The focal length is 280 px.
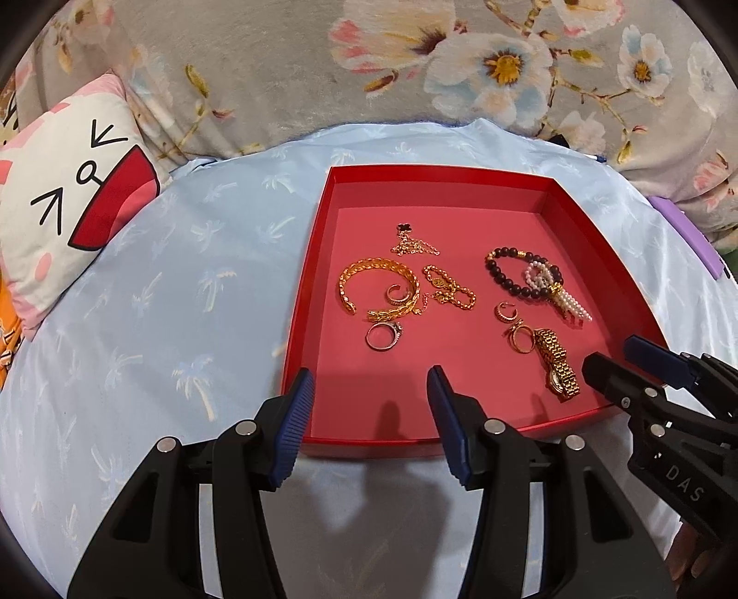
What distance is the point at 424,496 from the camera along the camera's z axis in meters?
0.118

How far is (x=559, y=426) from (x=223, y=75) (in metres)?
0.541

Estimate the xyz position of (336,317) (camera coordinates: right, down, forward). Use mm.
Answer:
(-23, 12, 195)

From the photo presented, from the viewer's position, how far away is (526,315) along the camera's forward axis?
187mm

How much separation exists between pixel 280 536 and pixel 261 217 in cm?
28.1

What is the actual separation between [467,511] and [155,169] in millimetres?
555

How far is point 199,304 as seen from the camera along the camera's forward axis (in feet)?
0.683

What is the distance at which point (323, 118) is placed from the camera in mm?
387

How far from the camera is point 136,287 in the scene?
0.226 metres

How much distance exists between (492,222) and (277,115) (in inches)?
14.30

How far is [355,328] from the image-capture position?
18.9 cm

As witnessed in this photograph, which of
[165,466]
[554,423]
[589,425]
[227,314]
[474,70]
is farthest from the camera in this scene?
[474,70]

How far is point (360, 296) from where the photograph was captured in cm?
20.6

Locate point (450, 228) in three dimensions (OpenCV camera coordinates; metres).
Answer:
(0.076, -0.066, 0.252)

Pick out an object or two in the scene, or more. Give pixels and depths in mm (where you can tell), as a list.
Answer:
- silver ring (383,337)
- red tray (369,449): 119 mm
- gold watch (558,364): 154 mm
- gold bangle (378,288)
- light-blue cloth (162,323): 196 mm
- floral blanket (323,69): 310 mm

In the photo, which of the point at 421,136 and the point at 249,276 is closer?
the point at 249,276

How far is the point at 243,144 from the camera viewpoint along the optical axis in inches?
15.83

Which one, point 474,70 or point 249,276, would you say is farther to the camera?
point 474,70
